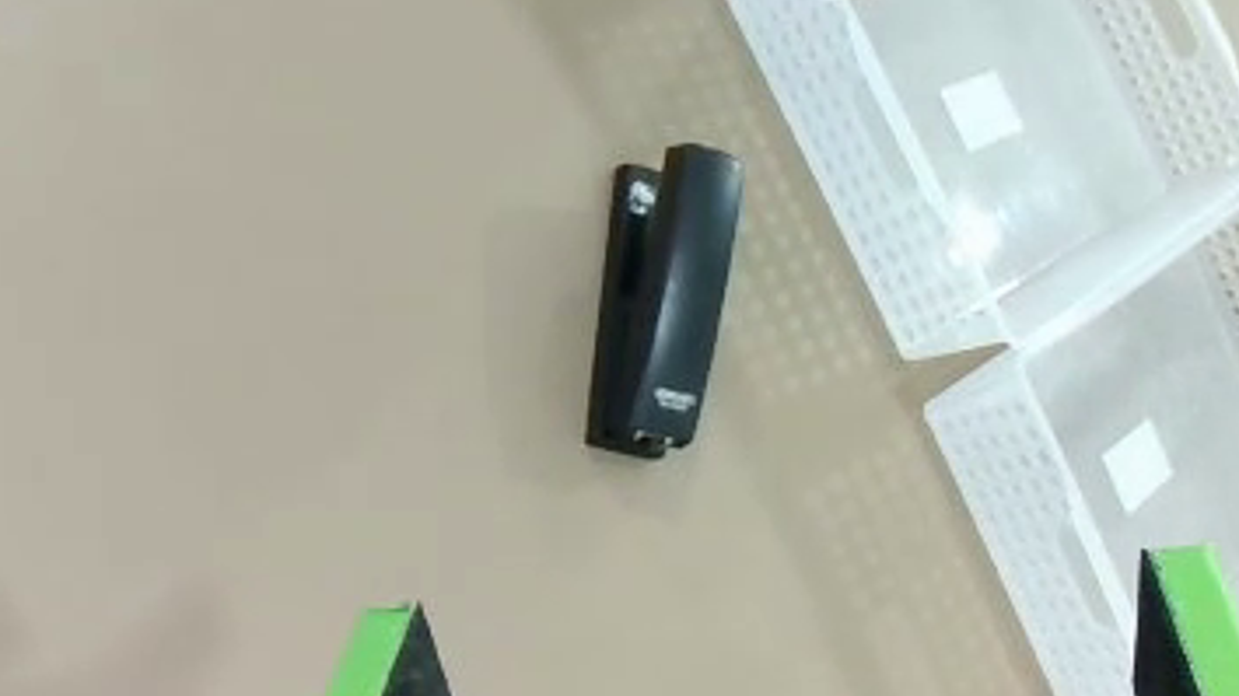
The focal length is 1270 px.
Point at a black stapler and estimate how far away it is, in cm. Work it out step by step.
Pixel: (673, 222)
Edge pixels: (646, 457), (682, 144)
Span in pixels = sqrt((682 - 646)^2 + (457 - 144)^2) = 315 px
Actual span ≈ 11.8 cm
Depth = focal length * actual span / span in pixels = 1270 * 11.8 / 315 = 47.6 cm
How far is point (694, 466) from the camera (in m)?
0.500
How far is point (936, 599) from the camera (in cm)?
54.5
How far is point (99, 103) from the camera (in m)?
0.415
